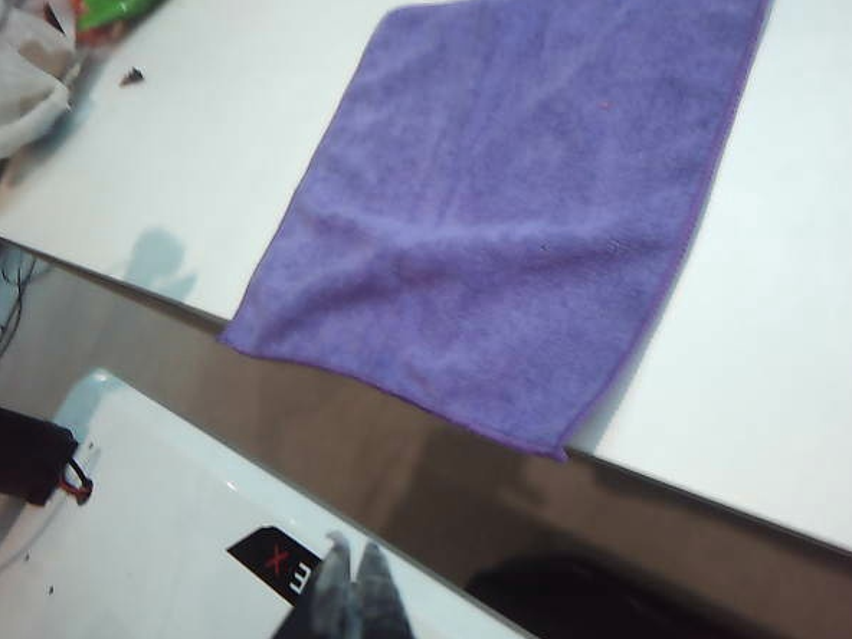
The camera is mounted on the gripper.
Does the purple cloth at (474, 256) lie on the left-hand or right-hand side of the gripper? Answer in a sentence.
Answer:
Compared with the jaws, the purple cloth is off to the right.
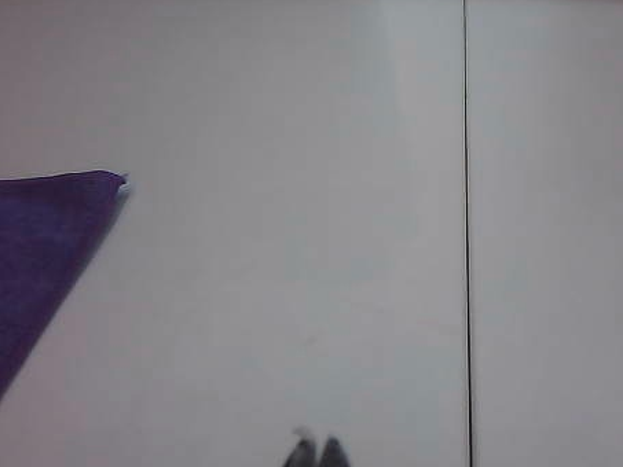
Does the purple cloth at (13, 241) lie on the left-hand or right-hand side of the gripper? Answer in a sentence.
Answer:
Compared with the jaws, the purple cloth is off to the left.
